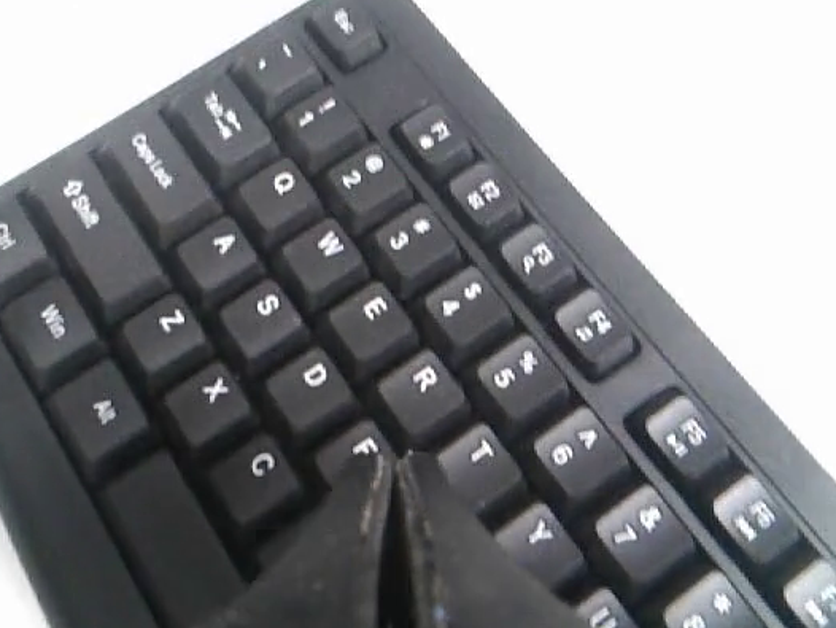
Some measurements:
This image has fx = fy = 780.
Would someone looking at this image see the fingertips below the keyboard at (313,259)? Yes.
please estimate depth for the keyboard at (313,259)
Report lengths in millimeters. Its depth is about 172 millimeters.
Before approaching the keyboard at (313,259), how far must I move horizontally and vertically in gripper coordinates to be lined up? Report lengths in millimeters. Move 16 millimeters left and 28 millimeters up.
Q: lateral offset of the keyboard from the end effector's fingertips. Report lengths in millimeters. 16 millimeters left to line up with the keyboard.
